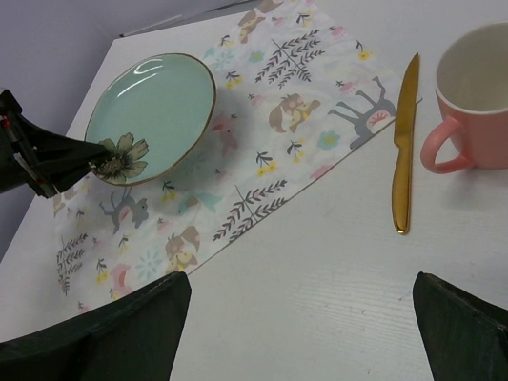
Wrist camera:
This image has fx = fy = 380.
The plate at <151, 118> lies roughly 43.9 cm from the fingertips.
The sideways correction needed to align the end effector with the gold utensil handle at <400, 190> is 9.8 cm right.
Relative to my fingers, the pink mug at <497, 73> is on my right.
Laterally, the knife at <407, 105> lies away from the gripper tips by 11.4 cm right.
